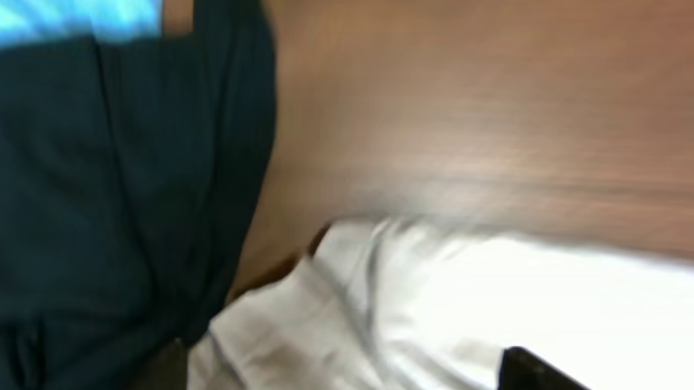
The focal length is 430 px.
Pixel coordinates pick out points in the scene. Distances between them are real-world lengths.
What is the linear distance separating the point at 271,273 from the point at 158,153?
0.106 metres

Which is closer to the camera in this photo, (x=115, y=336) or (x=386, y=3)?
(x=115, y=336)

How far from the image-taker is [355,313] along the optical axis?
27.9 cm

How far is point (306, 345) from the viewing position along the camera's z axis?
274 millimetres

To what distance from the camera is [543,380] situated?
0.075 metres

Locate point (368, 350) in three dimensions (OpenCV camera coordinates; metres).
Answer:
(0.014, 0.101, 0.277)

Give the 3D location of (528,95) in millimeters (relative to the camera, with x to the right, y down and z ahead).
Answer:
(121, -66, 289)

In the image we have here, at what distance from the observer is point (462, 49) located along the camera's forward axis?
29.0cm

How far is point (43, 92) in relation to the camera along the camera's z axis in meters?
0.264

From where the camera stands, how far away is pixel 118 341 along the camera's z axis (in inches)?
10.48

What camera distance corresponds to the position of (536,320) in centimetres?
28.7

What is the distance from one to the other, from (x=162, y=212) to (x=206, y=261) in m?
0.042

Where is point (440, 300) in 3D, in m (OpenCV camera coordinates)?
(0.062, 0.070, 0.286)

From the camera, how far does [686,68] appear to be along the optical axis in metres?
0.287

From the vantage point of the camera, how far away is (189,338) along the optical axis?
0.275 meters

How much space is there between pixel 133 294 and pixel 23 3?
0.619 feet

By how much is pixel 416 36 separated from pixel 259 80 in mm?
108

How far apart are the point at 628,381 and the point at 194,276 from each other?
0.975 feet

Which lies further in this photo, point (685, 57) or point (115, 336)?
point (685, 57)

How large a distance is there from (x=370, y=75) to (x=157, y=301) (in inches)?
7.97
